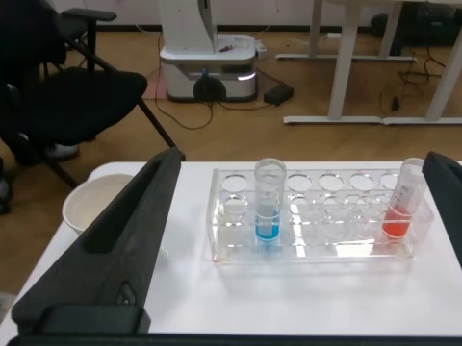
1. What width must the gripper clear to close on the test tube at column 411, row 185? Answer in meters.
0.029m
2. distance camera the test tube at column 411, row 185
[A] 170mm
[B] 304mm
B
